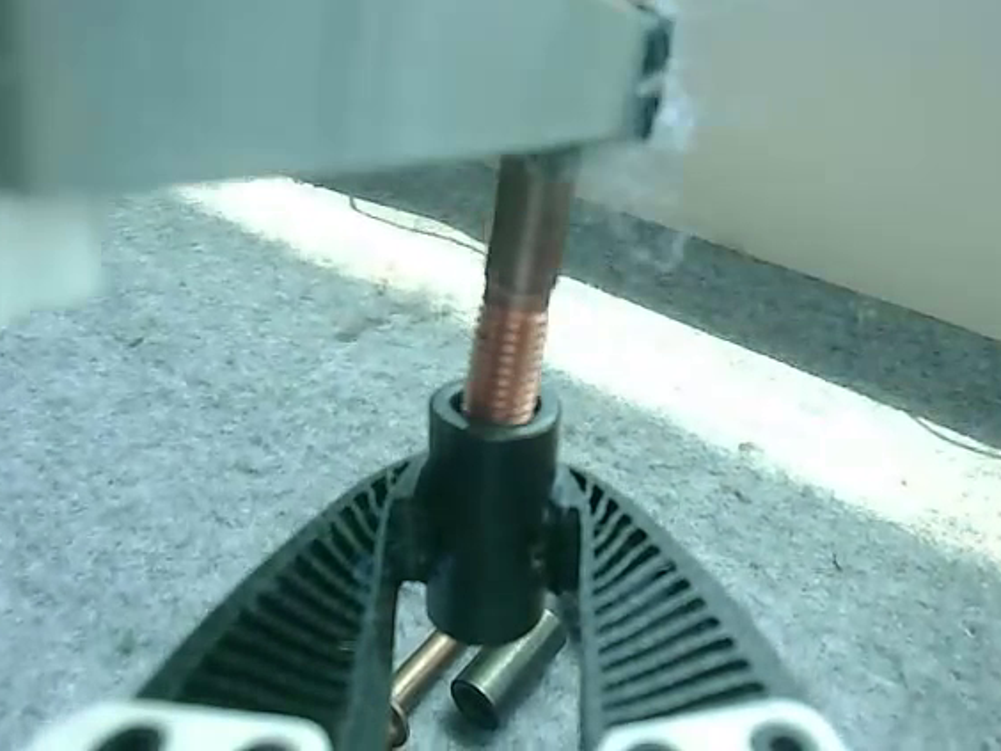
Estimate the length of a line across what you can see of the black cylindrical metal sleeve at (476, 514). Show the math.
True span: about 1.7 cm
Opposite edges: (423, 511), (545, 520)
Span in pixels = sqrt((545 - 423)^2 + (520 - 511)^2) = 122 px
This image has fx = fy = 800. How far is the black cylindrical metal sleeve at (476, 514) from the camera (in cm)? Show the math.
Depth = focal length * true span / span in pixels = 800 * 1.7 / 122 = 11.1 cm
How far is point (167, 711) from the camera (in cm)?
7.1
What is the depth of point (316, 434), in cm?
32.2
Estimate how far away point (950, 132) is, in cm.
40.8
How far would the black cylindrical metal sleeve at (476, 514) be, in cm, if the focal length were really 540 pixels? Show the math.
Depth = focal length * true span / span in pixels = 540 * 1.7 / 122 = 7.5 cm
